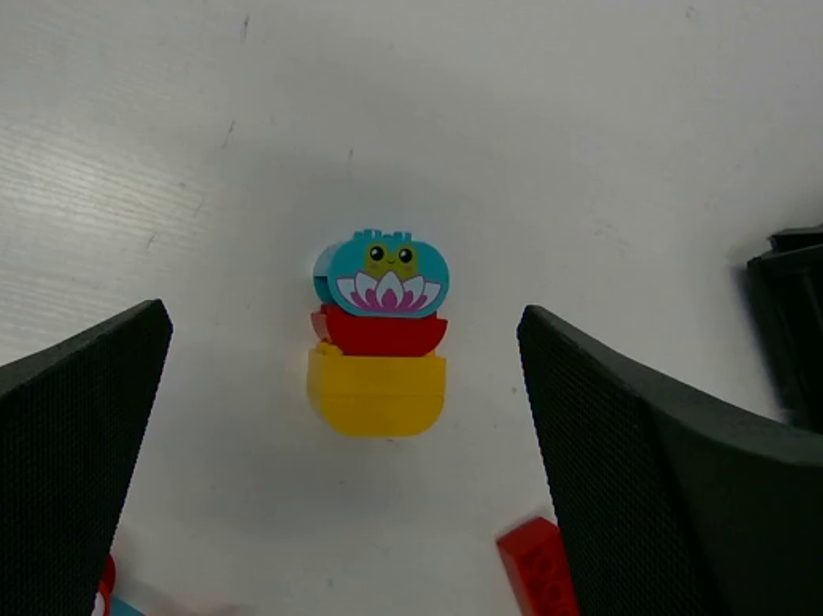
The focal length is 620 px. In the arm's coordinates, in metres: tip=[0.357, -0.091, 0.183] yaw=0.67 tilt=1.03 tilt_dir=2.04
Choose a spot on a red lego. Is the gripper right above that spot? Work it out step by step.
Red lego: at (361, 337)
Spot straight below the gripper: (246, 314)
Error right in the image ≈ 0.050 m
Error up in the image ≈ -0.011 m
Image right, in the arm's axes = (cos(yaw), sin(yaw)) = (cos(0.67), sin(0.67)) = (0.784, 0.621)
Image up, in the arm's axes = (-sin(yaw), cos(yaw)) = (-0.621, 0.784)
Move = error right · image right + error up · image up = 0.050 · (0.784, 0.621) + (-0.011) · (-0.621, 0.784) = (0.046, 0.022) m
Target = tip + move = (0.357, -0.091) + (0.046, 0.022) = (0.403, -0.069) m
Distance to move = √(0.046² + 0.022²) = 0.051 m
Lined up (within 0.02 m)? 0.051 ≥ 0.02, so no
